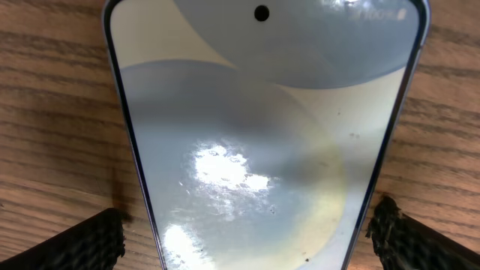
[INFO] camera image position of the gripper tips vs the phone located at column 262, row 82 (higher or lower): Lower.
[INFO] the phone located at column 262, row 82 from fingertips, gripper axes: Right by 0.7 centimetres; up by 5.6 centimetres; back by 0.5 centimetres.
